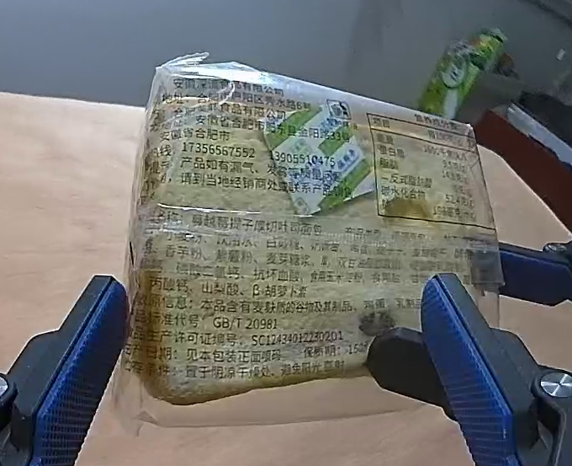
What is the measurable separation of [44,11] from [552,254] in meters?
0.812

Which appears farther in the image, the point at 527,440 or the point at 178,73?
the point at 178,73

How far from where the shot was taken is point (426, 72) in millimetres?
1123

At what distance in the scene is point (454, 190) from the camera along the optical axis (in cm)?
15.1

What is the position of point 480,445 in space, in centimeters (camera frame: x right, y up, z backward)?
(3.4, -3.9, -8.2)

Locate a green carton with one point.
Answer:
[464,72]

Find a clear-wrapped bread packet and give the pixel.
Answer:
(313, 227)

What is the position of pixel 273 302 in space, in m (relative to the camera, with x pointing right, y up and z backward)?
(-0.003, -0.017, -0.123)

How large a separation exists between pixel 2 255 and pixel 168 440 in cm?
15.1

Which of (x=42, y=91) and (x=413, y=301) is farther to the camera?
(x=42, y=91)

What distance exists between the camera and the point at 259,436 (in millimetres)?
267

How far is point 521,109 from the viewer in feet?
3.634

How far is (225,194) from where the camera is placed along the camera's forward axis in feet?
0.412

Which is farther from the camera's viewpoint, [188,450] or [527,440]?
[188,450]

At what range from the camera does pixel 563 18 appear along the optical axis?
114.3 centimetres

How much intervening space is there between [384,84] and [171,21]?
50.9 cm

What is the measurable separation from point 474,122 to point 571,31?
1.513 feet

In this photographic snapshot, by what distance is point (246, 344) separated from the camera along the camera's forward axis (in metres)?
0.119

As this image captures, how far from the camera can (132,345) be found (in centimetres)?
11.3

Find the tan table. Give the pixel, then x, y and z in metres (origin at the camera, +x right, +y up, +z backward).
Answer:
(18,211), at (-0.180, 0.009, -0.317)
